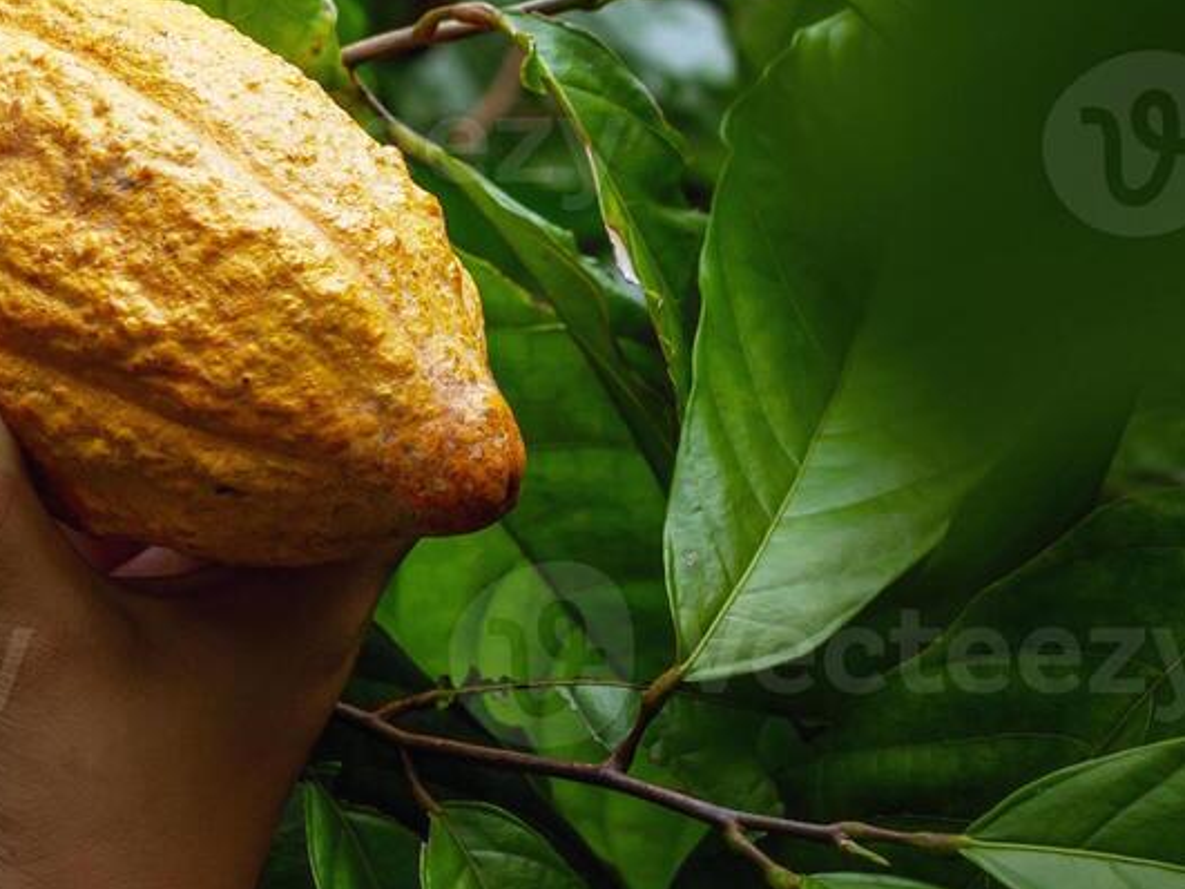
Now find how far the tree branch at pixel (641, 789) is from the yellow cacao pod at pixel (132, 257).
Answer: 158 millimetres
